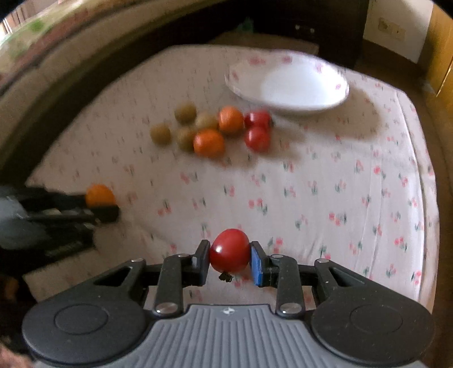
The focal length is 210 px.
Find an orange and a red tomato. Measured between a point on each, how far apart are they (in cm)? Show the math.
Orange: at (208, 142), depth ≈ 21.9 cm
Red tomato: at (230, 253), depth ≈ 13.0 cm
Difference across the image ≈ 9.6 cm
Depth difference = 21.9 − 13.0 = 8.9 cm
Total distance = √(difference across the image² + depth difference²) = √(9.6² + 8.9²) = 13.1 cm
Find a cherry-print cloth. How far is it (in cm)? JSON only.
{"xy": [343, 187], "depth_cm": 20.4}
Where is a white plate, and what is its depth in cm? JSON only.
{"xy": [283, 81], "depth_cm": 30.0}
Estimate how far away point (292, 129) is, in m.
0.250
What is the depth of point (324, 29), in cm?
68.1
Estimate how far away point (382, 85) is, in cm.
29.2
